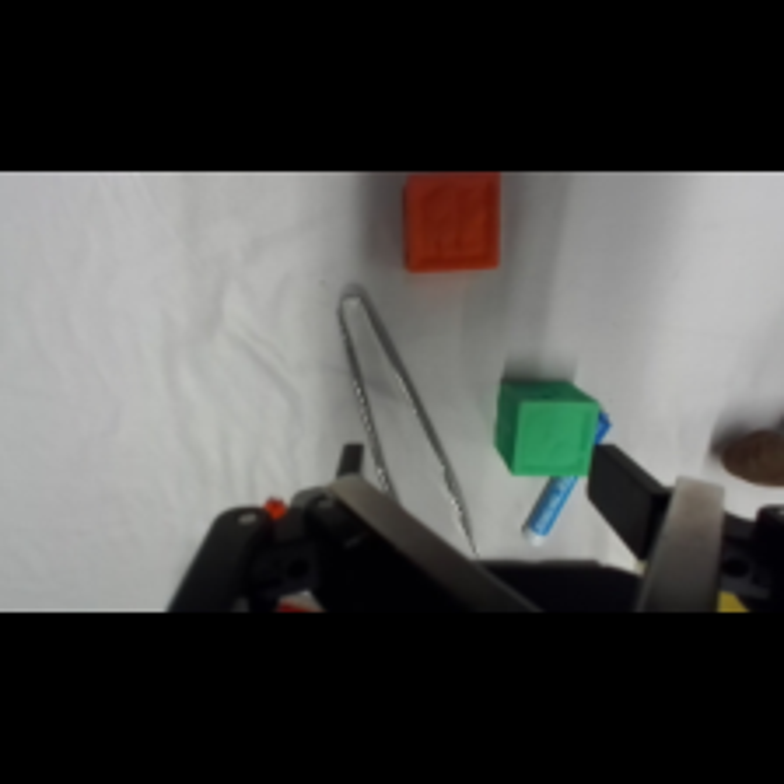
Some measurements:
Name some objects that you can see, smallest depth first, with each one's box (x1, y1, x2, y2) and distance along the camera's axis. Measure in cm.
small red object: [406, 172, 500, 273], 25.5 cm
green cube: [497, 382, 598, 476], 29.3 cm
brown oval object: [721, 430, 784, 486], 31.1 cm
blue marker: [525, 413, 612, 546], 35.1 cm

